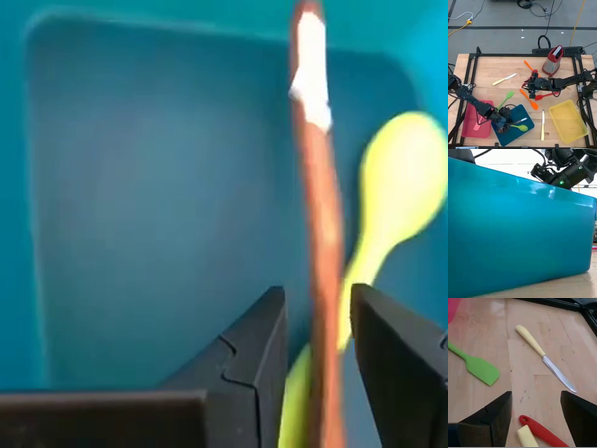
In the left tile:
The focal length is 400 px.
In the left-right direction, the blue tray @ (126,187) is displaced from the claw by 2.4in left.
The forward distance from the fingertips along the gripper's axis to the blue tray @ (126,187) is 1.4in.
